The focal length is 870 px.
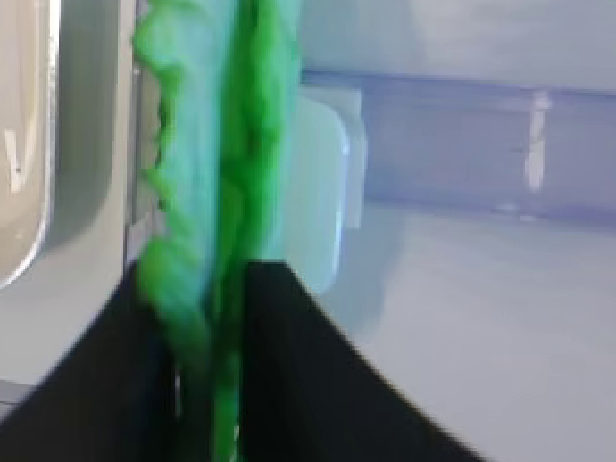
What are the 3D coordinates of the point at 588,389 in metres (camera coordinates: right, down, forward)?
(0.072, 0.040, 0.242)

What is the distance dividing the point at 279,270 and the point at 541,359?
142mm

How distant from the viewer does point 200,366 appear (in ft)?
0.357

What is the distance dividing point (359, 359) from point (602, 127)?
0.477 ft

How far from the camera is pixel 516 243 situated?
230 millimetres

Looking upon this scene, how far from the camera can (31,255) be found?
21.5cm

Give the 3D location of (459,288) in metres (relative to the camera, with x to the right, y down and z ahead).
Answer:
(0.039, 0.014, 0.235)

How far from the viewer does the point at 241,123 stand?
0.127 metres

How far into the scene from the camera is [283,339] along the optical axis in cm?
9.6

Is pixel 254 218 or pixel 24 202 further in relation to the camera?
pixel 24 202

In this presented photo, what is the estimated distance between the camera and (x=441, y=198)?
227mm

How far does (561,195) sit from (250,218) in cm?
12.1

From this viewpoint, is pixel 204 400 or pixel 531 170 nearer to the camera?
pixel 204 400

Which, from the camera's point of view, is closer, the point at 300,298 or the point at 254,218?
the point at 300,298

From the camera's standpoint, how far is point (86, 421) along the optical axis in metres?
0.078

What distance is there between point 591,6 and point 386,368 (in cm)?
10.7

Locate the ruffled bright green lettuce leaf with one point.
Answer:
(216,225)

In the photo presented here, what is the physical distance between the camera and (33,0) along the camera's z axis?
214mm
